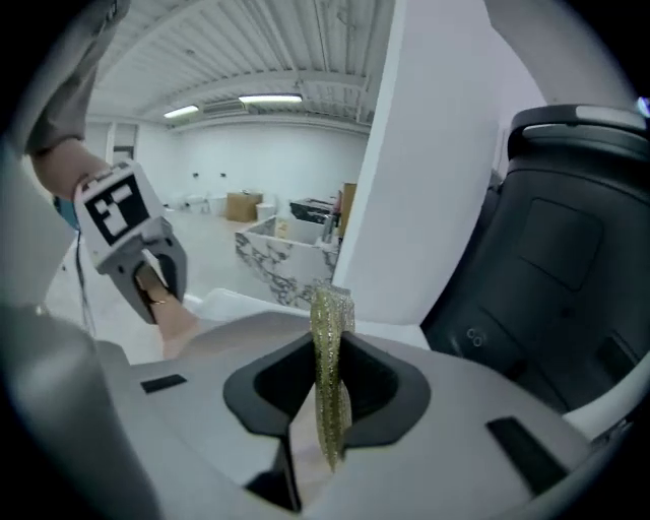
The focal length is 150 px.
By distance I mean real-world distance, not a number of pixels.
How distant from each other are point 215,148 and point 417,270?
550.0 cm

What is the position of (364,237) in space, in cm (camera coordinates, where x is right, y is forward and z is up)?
(6.5, 27.2, 3.8)

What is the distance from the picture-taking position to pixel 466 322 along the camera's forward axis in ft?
0.896

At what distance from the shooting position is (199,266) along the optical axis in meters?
1.834

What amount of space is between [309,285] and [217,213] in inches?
169.81

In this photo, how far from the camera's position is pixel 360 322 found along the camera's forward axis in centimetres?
30.7

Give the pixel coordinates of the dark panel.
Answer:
(548, 265)

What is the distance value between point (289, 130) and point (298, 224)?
3646 millimetres

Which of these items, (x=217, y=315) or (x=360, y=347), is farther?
(x=217, y=315)

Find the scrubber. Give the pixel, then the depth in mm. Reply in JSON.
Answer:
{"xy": [330, 355], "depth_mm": 87}

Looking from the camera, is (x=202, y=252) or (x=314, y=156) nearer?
(x=202, y=252)

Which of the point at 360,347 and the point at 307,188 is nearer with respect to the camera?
the point at 360,347

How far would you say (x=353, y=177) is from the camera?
11.146ft

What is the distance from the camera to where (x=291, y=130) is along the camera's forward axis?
10.097 ft

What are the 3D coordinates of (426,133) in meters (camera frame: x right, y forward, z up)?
(0.162, 0.188, 0.206)

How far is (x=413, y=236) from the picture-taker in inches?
10.39

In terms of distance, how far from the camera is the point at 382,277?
0.304 m

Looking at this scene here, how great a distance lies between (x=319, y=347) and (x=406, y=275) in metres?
0.269

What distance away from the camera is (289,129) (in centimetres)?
306.9
